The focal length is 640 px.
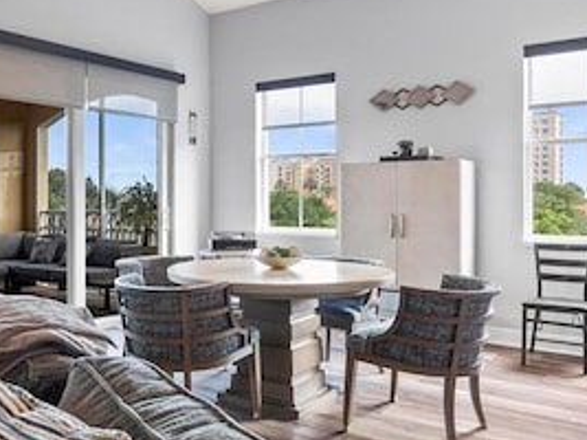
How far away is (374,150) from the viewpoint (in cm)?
585

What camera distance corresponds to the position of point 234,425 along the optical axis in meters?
0.93

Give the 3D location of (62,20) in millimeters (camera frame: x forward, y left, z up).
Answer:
(4739, 1831, 1576)

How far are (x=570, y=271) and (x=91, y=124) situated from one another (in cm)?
389

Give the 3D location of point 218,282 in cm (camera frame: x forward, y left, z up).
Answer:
(317, 39, -31)

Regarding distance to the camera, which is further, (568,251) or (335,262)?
(568,251)

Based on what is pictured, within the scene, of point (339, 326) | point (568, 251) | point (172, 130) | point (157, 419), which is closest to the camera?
point (157, 419)

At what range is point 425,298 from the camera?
310cm

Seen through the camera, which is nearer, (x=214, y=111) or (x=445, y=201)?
(x=445, y=201)

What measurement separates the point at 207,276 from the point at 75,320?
73.3 inches

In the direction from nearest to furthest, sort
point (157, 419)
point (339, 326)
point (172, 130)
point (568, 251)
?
point (157, 419), point (339, 326), point (568, 251), point (172, 130)

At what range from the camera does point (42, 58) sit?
4.56 m

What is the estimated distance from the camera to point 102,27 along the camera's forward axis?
513cm

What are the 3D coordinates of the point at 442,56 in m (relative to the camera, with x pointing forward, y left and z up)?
(5.54, -1.21, 1.38)

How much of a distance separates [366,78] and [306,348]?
2930mm

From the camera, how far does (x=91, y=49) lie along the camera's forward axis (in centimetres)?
501

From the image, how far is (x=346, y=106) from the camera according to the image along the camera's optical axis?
235 inches

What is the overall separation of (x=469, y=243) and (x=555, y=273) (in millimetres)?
620

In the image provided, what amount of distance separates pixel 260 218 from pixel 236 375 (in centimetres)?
287

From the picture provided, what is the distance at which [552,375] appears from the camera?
15.3ft

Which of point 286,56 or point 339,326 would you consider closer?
point 339,326

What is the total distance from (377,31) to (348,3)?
409 millimetres

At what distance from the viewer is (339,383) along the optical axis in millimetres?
4158
